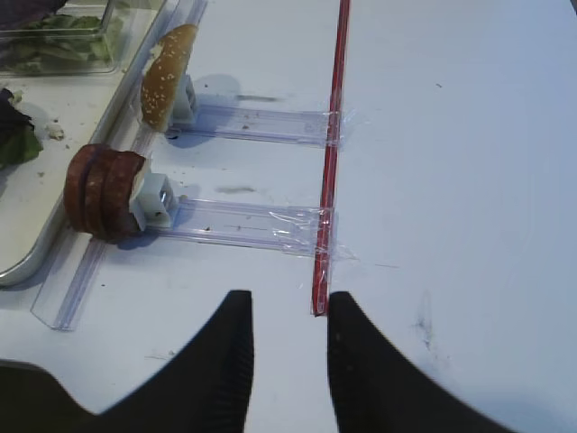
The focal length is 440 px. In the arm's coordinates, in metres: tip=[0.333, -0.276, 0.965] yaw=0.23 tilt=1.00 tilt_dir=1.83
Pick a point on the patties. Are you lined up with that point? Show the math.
Patties: pixel (102, 191)
Going straight down, the gripper lands at: (298, 428)
Error right in the picture: about -0.127 m
Error up in the picture: about 0.130 m
Picture right, in the arm's axes = (cos(yaw), sin(yaw)) = (cos(0.23), sin(0.23)) = (0.974, 0.228)
Picture up, in the arm's axes = (-sin(yaw), cos(yaw)) = (-0.228, 0.974)
Move = error right * picture right + error up * picture up = -0.127 * (0.974, 0.228) + 0.130 * (-0.228, 0.974) = (-0.153, 0.098) m
Target = tip + move = (0.333, -0.276) + (-0.153, 0.098) = (0.180, -0.178) m
Distance to move = sqrt((-0.153)^2 + 0.098^2) = 0.182 m
Lined up (within 0.02 m)? 0.182 >= 0.02, so no
